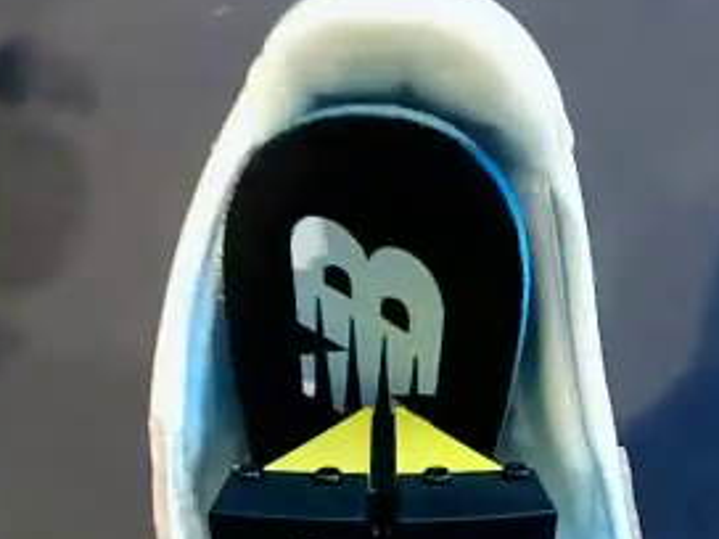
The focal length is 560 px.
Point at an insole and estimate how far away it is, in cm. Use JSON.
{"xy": [376, 260], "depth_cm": 9.9}
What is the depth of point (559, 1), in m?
0.208
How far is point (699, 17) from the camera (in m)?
0.210
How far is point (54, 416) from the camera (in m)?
0.171
